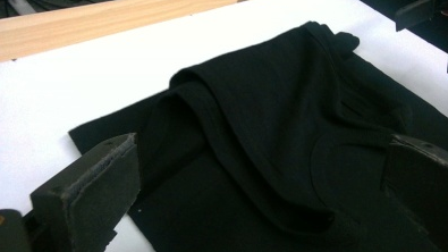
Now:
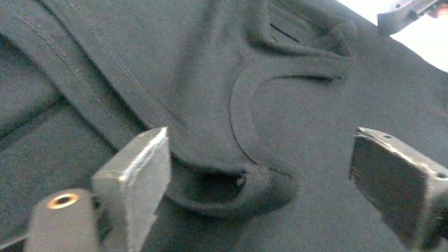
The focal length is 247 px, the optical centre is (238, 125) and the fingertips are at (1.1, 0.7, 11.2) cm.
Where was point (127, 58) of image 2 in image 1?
[247, 123]
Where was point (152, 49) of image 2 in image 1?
[260, 117]
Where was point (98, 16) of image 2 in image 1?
[233, 95]
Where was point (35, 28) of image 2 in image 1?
[204, 103]
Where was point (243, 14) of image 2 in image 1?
[321, 94]
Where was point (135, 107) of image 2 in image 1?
[251, 157]
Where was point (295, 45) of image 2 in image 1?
[359, 121]
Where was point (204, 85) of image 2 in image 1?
[293, 146]
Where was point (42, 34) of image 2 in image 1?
[206, 107]
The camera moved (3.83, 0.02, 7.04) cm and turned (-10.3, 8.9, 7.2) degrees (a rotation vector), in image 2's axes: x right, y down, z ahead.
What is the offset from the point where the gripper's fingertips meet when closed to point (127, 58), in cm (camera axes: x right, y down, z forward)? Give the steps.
Same point in image 1: (247, 123)
Lens distortion: small
Without the rotation = (247, 123) rotated by (10.3, -8.9, -7.2) degrees = (205, 79)
Parallax in x = 205 - 127 = 78 px
Pixels from centre = 205 - 238 = -33 px
Depth = (focal length * move right - pixels from centre * move ahead) / parallax = (247 * 3.83 - (-33) * 7.04) / 78 = (946.01 - (-232.32)) / 78 = 1178.33 / 78 = 15.1 cm
Right of the camera = (x - centre x) * depth / focal length = (127 - 238) * 15.1 / 247 = -6.8 cm
Down from the camera = (y - centre y) * depth / focal length = (58 - 125) * 15.1 / 247 = -4.1 cm
Offset = (right, down, depth) - fingertips = (-6.8, -4.1, 15.1) - (1.1, 0.7, 11.2) = (-7.9, -4.8, 3.9) cm
Between the fingers? no
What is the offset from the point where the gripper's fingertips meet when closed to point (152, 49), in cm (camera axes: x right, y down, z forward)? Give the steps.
Same point in image 1: (260, 117)
Lens distortion: small
Without the rotation = (260, 117) rotated by (10.3, -8.9, -7.2) degrees = (218, 72)
Parallax in x = 218 - 152 = 66 px
Pixels from centre = 218 - 238 = -20 px
Depth = (focal length * move right - pixels from centre * move ahead) / parallax = (247 * 3.83 - (-20) * 7.04) / 66 = (946.01 - (-140.8)) / 66 = 1086.81 / 66 = 16.5 cm
Right of the camera = (x - centre x) * depth / focal length = (152 - 238) * 16.5 / 247 = -5.7 cm
Down from the camera = (y - centre y) * depth / focal length = (49 - 125) * 16.5 / 247 = -5.1 cm
Offset = (right, down, depth) - fingertips = (-5.7, -5.1, 16.5) - (1.1, 0.7, 11.2) = (-6.8, -5.8, 5.3) cm
Between the fingers? no
